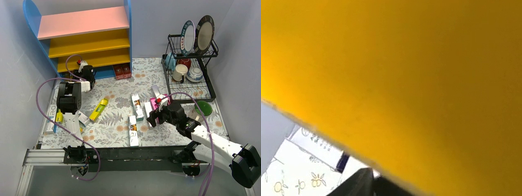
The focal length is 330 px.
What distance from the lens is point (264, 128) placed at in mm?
310

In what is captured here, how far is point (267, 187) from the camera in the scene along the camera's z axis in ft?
0.872

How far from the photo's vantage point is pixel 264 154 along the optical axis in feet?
1.031

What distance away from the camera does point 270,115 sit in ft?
1.017
